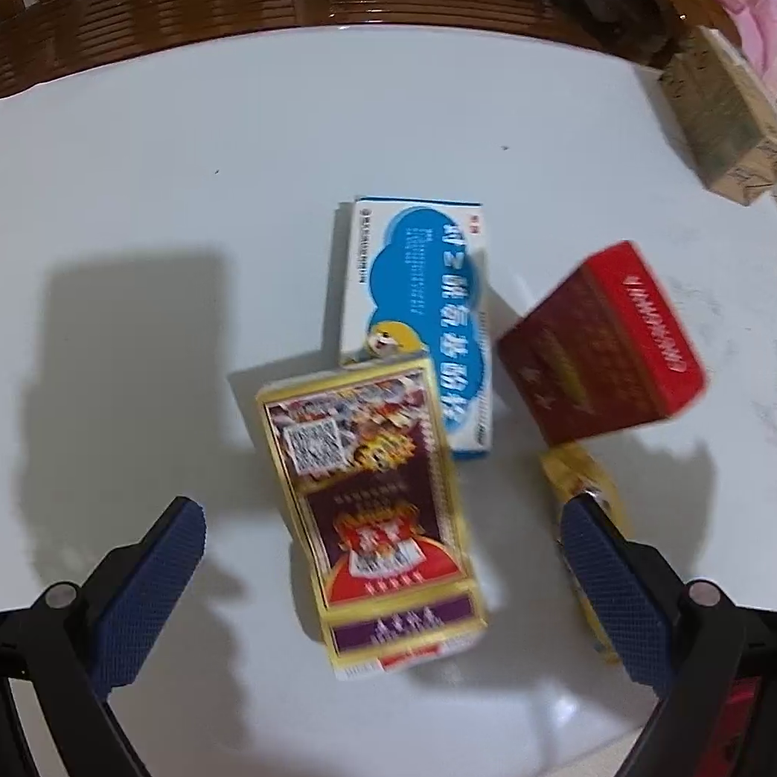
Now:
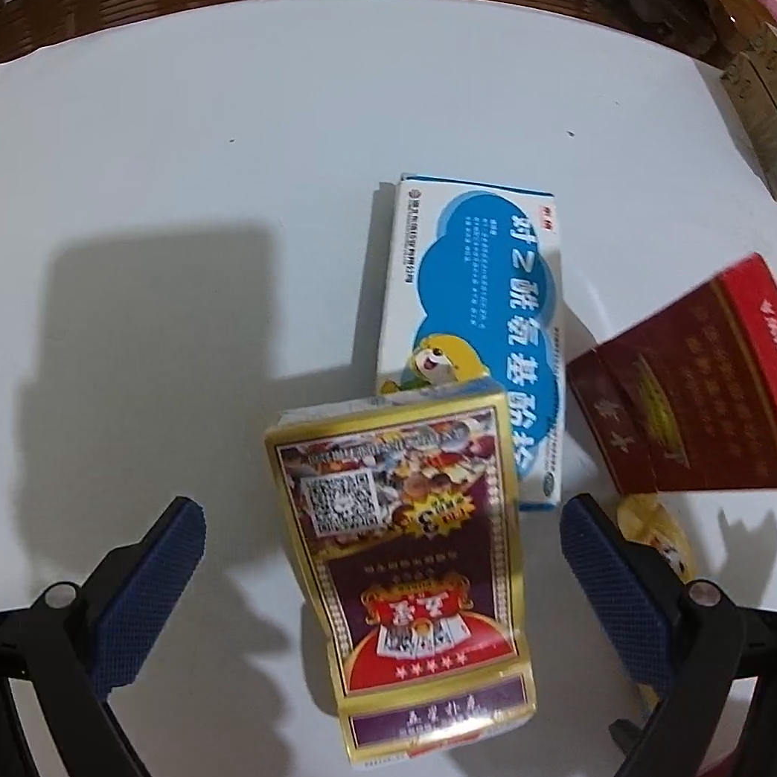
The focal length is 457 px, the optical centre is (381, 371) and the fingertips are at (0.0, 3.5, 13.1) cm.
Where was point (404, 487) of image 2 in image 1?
[360, 431]
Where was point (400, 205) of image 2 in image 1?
[355, 222]
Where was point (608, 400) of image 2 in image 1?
[529, 367]
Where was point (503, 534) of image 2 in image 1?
[440, 468]
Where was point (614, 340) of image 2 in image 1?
[527, 318]
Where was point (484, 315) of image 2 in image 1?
[422, 304]
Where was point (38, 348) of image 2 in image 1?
[38, 354]
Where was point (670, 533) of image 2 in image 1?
[597, 477]
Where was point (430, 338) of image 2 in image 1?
[380, 324]
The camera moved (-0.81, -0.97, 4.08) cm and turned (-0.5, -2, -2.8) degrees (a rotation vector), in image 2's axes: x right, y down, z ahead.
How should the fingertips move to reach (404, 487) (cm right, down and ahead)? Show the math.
In image 1: (360, 431)
Lens distortion: small
Without the rotation = (360, 431) rotated by (0.5, 2, 2.8) degrees = (373, 426)
Shift in y = 426 - 487 = -61 px
Pixels from centre = 426 - 371 = 55 px
Depth = (focal length * move down - pixels from centre * move ahead) / shift = (457 * (-0.97) - 55 * 4.08) / (-61) = (-443.29 - 224.4) / (-61) = -667.69 / (-61) = 10.9 cm
Right of the camera = (x - centre x) * depth / focal length = (404 - 381) * 10.9 / 457 = 0.5 cm
Down from the camera = (y - centre y) * depth / focal length = (487 - 371) * 10.9 / 457 = 2.8 cm
From the fingertips = (right, down, depth) - fingertips = (0.5, 2.8, 10.9) - (0.0, 3.5, 13.1) = (0.5, -0.7, -2.2) cm
Would closing now pinch that exact spot? maybe
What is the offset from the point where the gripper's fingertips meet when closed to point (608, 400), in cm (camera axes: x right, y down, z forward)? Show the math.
In image 1: (529, 367)
Lens distortion: too large to triangulate
Estimated depth: about 14.0 cm
Right of the camera: about 7.6 cm
Down from the camera: about 1.0 cm
From the fingertips = (right, down, depth) - fingertips = (7.6, 1.0, 14.0) - (0.0, 3.5, 13.1) = (7.6, -2.5, 0.9) cm
Would closing now pinch that exact spot? no
